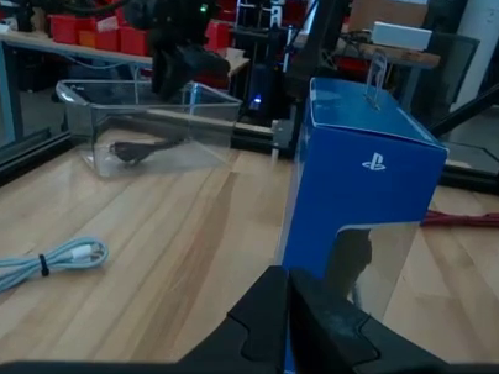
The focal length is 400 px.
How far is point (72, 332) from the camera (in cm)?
29.6
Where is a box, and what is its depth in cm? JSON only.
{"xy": [127, 125], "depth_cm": 53.3}
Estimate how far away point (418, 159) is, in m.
0.19
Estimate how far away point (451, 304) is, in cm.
39.7
